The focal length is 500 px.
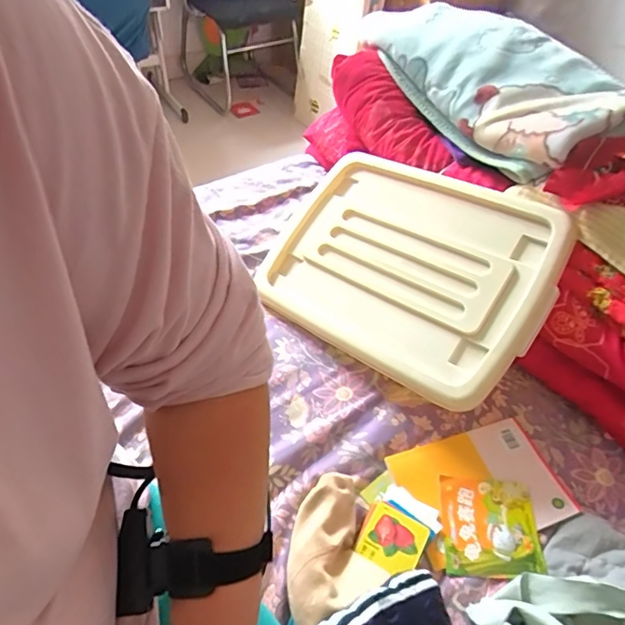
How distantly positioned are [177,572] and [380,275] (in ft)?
2.047

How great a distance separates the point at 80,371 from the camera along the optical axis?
21.8 centimetres

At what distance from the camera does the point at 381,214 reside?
931mm

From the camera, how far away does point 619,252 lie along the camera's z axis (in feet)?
2.517

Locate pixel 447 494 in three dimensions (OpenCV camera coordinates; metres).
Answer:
(0.199, 0.267, 0.722)

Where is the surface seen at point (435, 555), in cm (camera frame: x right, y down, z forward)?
(17.1, 33.6, 68.0)

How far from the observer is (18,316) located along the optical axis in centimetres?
18.5

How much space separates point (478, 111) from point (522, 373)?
47.7 centimetres

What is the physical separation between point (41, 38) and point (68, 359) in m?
0.119

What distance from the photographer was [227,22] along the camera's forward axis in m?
2.049

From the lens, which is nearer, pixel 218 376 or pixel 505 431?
pixel 218 376

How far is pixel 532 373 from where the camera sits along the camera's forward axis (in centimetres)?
86.8

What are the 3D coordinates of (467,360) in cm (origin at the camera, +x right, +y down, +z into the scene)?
(24.0, 7.4, 76.8)

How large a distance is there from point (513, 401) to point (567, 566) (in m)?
0.262

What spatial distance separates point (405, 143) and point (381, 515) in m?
0.717

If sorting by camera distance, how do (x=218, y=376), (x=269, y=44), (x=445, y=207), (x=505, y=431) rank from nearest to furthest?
(x=218, y=376) < (x=505, y=431) < (x=445, y=207) < (x=269, y=44)

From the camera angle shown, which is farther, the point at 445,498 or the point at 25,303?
the point at 445,498

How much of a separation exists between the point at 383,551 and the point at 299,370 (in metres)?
0.310

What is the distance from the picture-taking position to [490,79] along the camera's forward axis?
0.959m

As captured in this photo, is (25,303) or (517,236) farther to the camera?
(517,236)

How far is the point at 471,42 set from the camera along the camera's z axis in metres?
0.959

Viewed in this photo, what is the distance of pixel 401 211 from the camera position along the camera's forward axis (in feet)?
3.006

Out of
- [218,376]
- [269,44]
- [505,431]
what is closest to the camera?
[218,376]
